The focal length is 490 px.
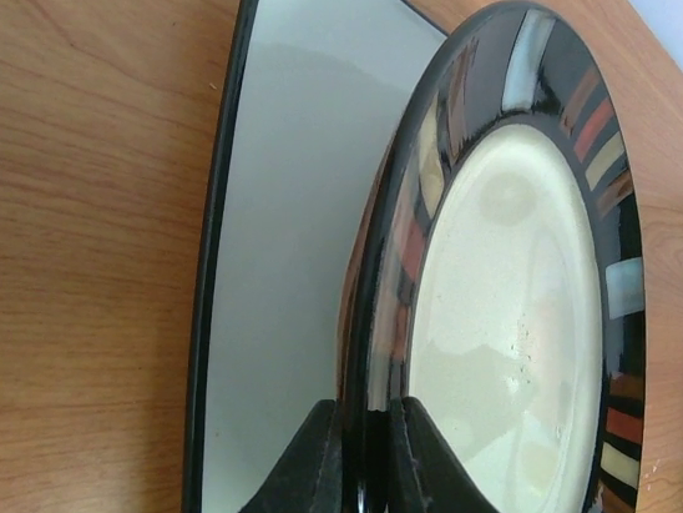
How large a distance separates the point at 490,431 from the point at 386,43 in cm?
14.8

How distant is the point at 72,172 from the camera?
0.386ft

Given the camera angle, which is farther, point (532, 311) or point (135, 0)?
point (532, 311)

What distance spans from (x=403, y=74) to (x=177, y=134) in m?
0.095

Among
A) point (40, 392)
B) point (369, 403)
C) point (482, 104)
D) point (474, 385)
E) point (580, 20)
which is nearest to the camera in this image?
point (369, 403)

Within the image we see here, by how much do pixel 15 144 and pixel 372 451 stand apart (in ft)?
0.333

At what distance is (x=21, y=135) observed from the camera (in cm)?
11.1

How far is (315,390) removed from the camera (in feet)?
0.495

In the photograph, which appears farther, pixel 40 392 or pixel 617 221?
pixel 617 221

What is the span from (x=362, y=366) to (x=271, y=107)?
96mm

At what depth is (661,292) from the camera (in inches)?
15.17

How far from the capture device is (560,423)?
20.5cm

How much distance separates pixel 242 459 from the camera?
0.449ft

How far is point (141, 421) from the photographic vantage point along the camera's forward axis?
124mm

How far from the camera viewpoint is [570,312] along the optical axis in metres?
0.212

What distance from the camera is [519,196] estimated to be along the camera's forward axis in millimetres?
178

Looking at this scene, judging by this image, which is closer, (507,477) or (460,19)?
(507,477)

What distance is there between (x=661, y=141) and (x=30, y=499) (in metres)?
0.489

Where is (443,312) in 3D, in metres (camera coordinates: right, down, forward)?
(0.032, 0.018, 0.153)

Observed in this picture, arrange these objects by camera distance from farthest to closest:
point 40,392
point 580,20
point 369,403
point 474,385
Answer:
point 580,20 > point 474,385 > point 40,392 > point 369,403

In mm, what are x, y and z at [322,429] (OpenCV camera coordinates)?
(-3, 27, 77)

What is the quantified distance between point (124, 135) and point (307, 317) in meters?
0.072

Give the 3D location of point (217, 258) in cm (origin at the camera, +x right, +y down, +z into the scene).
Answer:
(-3.4, 0.1, 13.6)
